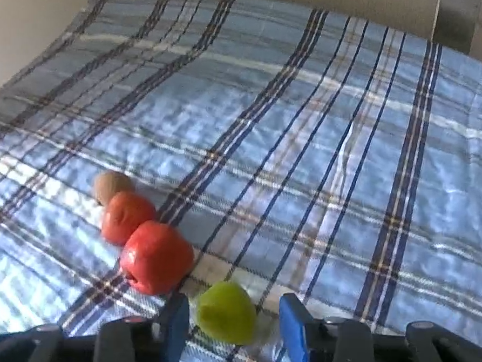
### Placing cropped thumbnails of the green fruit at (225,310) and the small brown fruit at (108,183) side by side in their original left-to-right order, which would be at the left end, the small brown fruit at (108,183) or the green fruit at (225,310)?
The small brown fruit

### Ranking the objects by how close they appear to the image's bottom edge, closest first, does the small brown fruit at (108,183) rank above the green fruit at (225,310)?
No

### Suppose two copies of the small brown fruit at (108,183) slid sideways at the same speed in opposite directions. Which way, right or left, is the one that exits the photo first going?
Left

